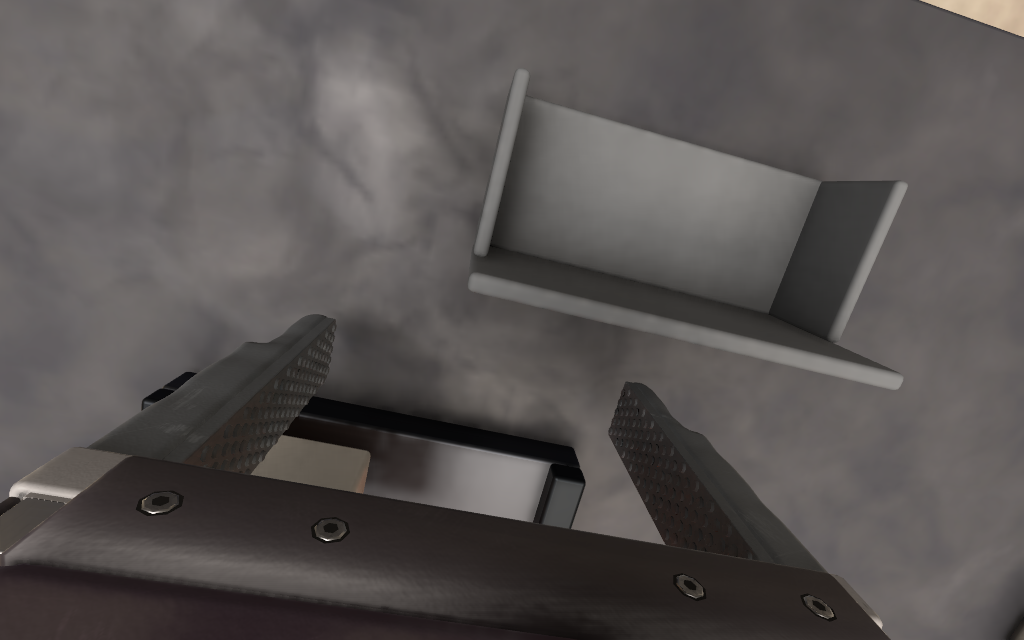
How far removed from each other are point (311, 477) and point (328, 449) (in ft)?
0.06

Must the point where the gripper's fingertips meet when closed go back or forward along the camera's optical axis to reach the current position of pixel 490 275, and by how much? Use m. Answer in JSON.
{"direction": "back", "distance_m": 0.050}

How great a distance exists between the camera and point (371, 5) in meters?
0.18

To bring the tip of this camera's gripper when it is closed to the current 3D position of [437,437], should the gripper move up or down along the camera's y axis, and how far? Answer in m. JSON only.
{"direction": "down", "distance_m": 0.029}

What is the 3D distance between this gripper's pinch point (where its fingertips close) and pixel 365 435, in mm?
61

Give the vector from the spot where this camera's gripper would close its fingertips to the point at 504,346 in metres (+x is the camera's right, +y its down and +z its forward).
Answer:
(0.009, -0.011, 0.034)

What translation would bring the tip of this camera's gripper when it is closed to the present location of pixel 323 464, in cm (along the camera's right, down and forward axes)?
(-5.2, 2.7, -2.0)

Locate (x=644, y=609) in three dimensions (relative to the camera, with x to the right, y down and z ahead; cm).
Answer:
(1.7, 3.8, 6.2)

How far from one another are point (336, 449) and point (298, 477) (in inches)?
0.81

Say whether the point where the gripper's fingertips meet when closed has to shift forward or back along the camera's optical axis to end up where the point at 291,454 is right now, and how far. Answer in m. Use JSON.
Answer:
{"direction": "back", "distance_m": 0.019}

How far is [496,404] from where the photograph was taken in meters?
0.23

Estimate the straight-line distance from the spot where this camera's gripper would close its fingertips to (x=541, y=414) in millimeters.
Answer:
56

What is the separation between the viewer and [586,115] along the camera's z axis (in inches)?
7.40

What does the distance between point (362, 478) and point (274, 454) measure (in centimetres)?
3.0

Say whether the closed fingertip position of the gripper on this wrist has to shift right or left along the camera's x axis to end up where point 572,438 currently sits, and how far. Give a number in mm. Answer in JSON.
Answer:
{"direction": "right", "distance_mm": 42}

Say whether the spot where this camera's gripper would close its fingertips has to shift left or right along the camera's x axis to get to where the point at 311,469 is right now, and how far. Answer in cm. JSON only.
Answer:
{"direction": "left", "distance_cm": 5.4}

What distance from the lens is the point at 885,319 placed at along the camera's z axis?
0.23m

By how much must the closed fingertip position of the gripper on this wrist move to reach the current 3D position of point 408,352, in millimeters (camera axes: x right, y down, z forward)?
(-34, -8, 32)

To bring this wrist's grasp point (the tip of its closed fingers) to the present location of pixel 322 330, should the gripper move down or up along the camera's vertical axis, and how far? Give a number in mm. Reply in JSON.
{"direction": "up", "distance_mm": 19}

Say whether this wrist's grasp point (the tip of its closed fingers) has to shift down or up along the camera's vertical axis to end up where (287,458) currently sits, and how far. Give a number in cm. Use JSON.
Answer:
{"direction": "down", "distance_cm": 2.4}
